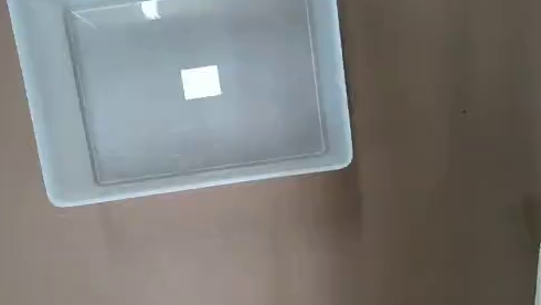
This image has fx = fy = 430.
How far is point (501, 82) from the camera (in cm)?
52.6
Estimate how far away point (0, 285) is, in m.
0.558
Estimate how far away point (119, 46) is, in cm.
52.3
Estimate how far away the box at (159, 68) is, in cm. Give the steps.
Actual size ≈ 32.1 cm
Edges: (25, 87), (340, 43)
Size in pixels = √((340 - 25)² + (87 - 43)²) = 318 px
Depth = focal length · actual size / size in pixels = 430 · 32.1 / 318 = 43.4 cm
